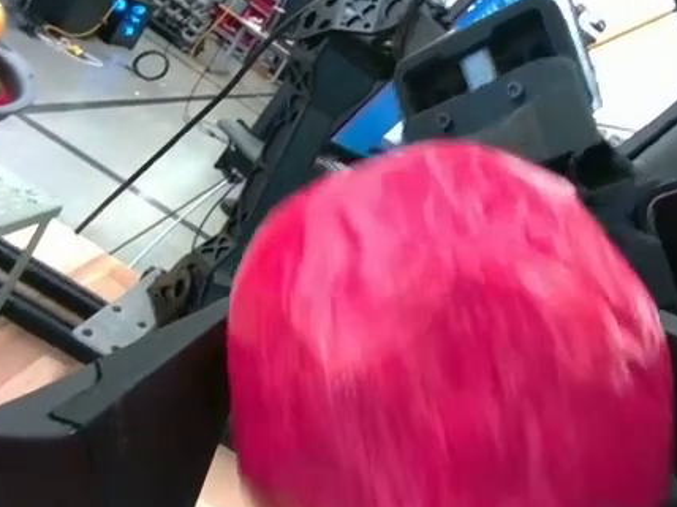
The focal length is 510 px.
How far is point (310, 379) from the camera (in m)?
0.073
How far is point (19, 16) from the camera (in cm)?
356.8
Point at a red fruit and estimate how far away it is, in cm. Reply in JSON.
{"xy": [450, 356], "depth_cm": 7.2}
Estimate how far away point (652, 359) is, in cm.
7.6
